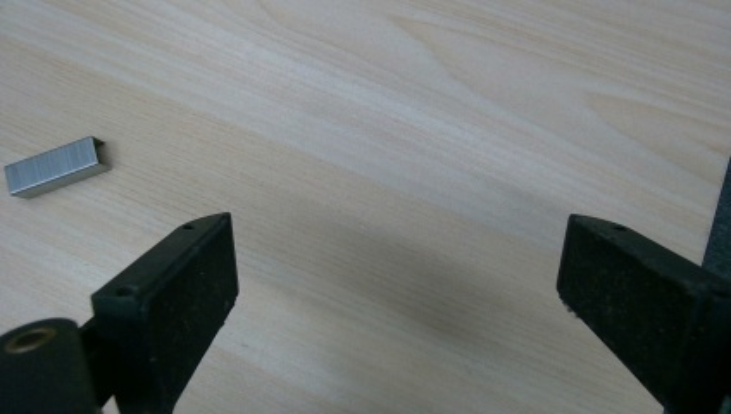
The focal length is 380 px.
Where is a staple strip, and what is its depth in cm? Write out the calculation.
Location: (57, 164)
Edges: (50, 151), (62, 185)
Span in the image = sqrt((62 - 50)^2 + (185 - 151)^2) = 36 px
Physical span: about 1.4 cm
Depth = focal length * physical span / span in the image = 380 * 1.4 / 36 = 14.8 cm
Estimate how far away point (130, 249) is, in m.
0.146
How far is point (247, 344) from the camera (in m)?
0.139
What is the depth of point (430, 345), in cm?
13.7
